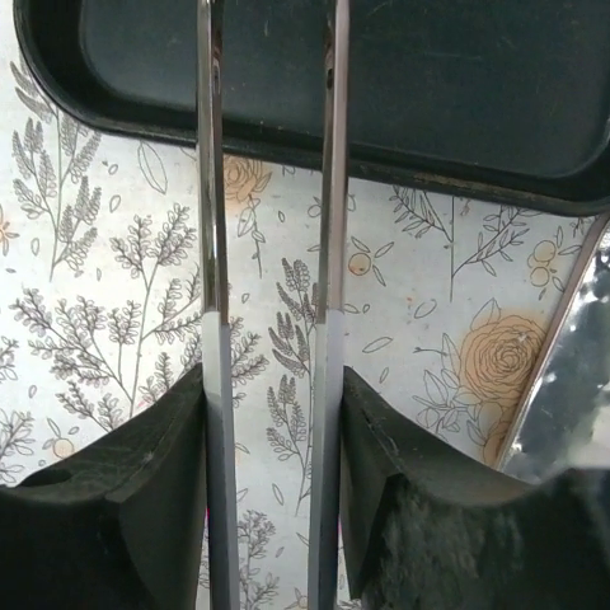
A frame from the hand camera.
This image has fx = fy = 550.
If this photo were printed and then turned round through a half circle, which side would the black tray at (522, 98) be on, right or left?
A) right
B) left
B
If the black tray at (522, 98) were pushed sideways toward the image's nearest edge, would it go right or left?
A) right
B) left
A
